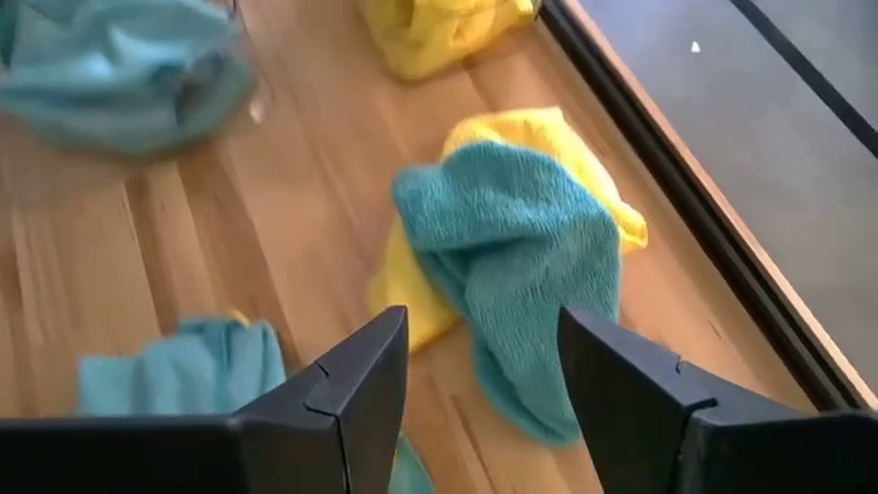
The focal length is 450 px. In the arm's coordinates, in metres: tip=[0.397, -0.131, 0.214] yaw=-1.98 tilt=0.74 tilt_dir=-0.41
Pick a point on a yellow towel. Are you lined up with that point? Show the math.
Yellow towel: pixel (535, 129)
Where the gripper would land if it went straight down: (463, 390)
Offset right in the picture ≈ 0.060 m
Offset up in the picture ≈ 0.201 m
Picture right, in the arm's axes = (cos(yaw), sin(yaw)) = (cos(-1.98), sin(-1.98)) = (-0.398, -0.917)
Picture up, in the arm's axes = (-sin(yaw), cos(yaw)) = (0.917, -0.398)
Move = offset right · picture right + offset up · picture up = 0.060 · (-0.398, -0.917) + 0.201 · (0.917, -0.398) = (0.160, -0.135) m
Target = tip + move = (0.397, -0.131) + (0.160, -0.135) = (0.557, -0.266) m
Distance to move = √(0.160² + (-0.135)²) = 0.209 m
Lined up (within 0.02 m)? 0.209 ≥ 0.02, so no
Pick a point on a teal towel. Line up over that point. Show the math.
Teal towel: pixel (511, 231)
Where the gripper would land if it went straight down: (463, 390)
Offset right in the picture ≈ 0.027 m
Offset up in the picture ≈ 0.087 m
Picture right, in the arm's axes = (cos(yaw), sin(yaw)) = (cos(-1.98), sin(-1.98)) = (-0.398, -0.917)
Picture up, in the arm's axes = (-sin(yaw), cos(yaw)) = (0.917, -0.398)
Move = offset right · picture right + offset up · picture up = 0.027 · (-0.398, -0.917) + 0.087 · (0.917, -0.398) = (0.069, -0.059) m
Target = tip + move = (0.397, -0.131) + (0.069, -0.059) = (0.466, -0.190) m
Distance to move = √(0.069² + (-0.059)²) = 0.091 m
Lined up before moving (within 0.02 m)? 0.091 ≥ 0.02, so no
